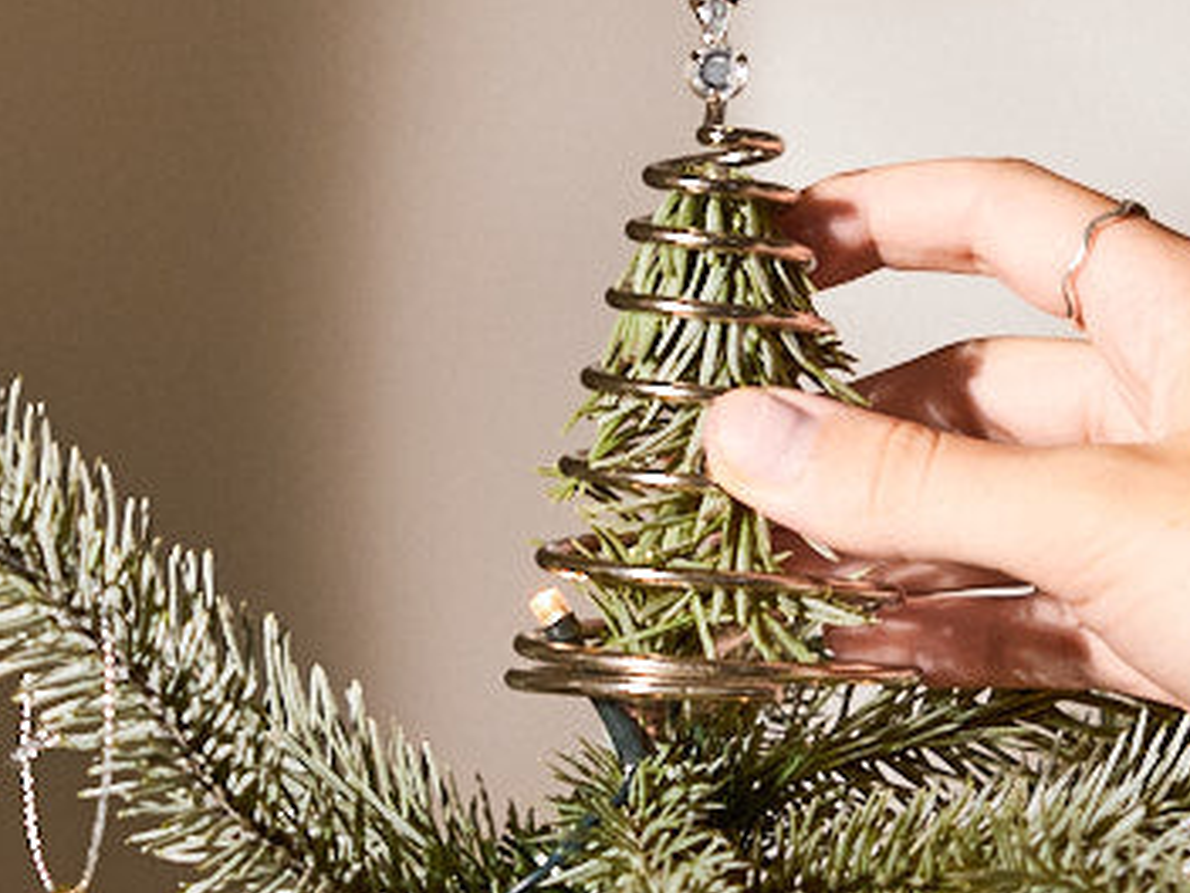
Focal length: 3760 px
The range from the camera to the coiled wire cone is 60.4 centimetres.
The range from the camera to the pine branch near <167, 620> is 64.0 centimetres.
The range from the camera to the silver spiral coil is 60.5 centimetres.
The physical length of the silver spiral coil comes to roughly 9.1 centimetres.
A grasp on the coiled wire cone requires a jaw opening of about 5.8 centimetres.
